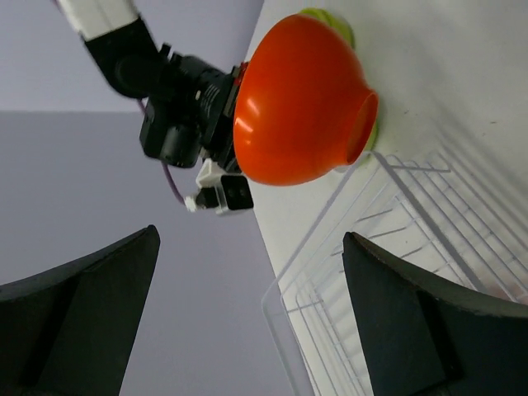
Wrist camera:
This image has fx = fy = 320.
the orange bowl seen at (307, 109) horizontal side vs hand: right
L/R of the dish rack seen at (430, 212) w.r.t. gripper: right
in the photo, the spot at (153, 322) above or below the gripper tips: below
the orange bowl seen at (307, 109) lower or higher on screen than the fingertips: higher
